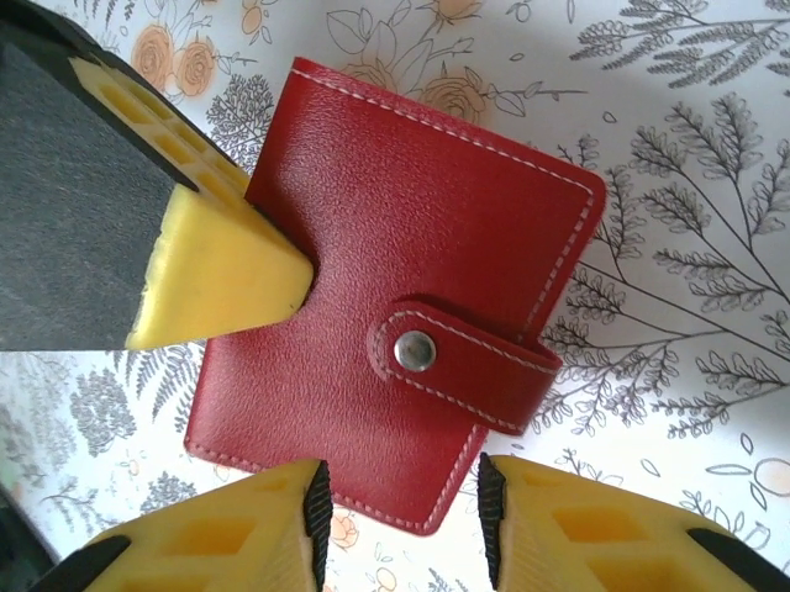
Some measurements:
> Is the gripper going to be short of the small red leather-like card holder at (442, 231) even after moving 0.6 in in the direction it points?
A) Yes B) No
A) Yes
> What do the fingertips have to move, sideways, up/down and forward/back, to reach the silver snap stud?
Right: 0 in, up: 1 in, forward: 1 in
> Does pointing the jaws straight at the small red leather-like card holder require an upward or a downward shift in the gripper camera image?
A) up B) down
A) up
